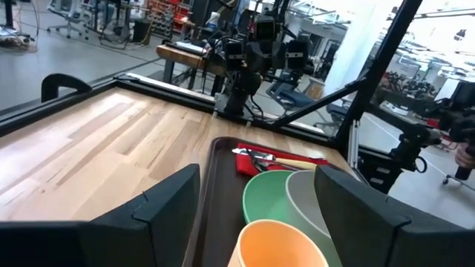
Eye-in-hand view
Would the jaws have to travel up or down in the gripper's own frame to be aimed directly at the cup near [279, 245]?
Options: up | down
down

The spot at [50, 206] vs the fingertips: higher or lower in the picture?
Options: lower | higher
lower

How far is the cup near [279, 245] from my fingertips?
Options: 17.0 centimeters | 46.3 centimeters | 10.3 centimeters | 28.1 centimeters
17.0 centimeters

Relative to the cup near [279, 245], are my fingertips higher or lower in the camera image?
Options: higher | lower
higher

